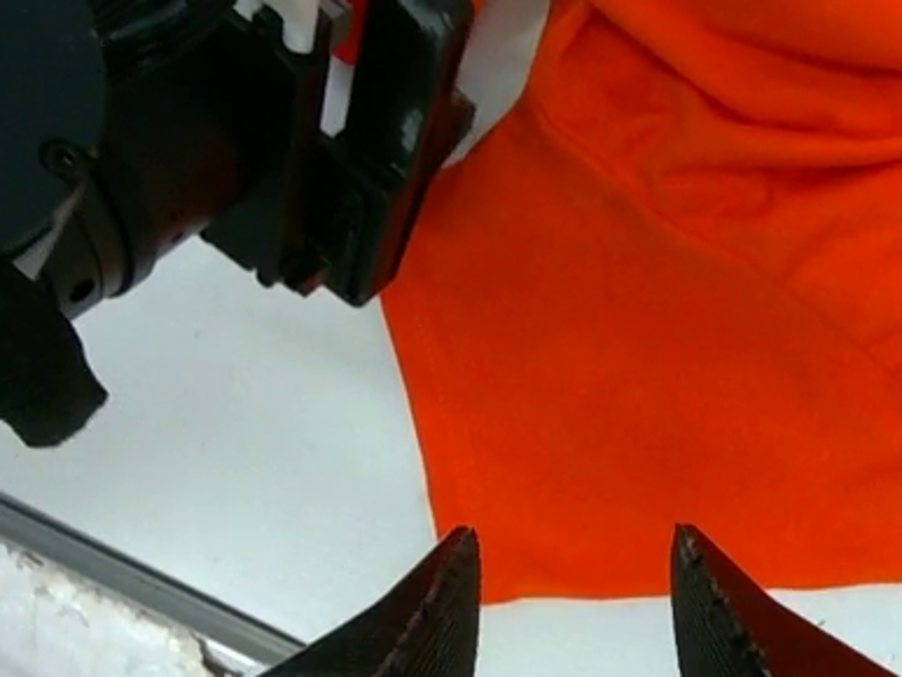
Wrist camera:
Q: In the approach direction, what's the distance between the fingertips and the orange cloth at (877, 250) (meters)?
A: 0.129 meters.
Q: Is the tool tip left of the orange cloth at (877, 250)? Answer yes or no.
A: Yes.
